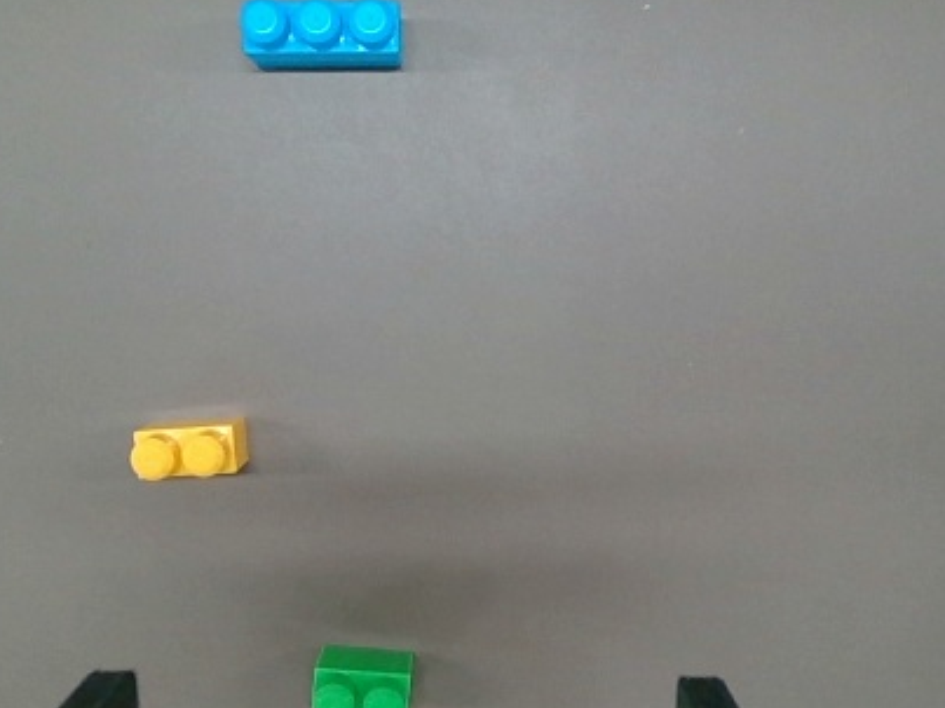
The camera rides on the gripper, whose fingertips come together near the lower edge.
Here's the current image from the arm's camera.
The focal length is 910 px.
how far forward must the claw go to be level with the yellow block @ (205,448)
[centimetres] Round it. Tell me briefly.

Roughly 39 centimetres ahead of the tips.

Looking at the gripper, is the yellow block @ (205,448) off to its left or its right? Answer in a sentence.

I'd say left.

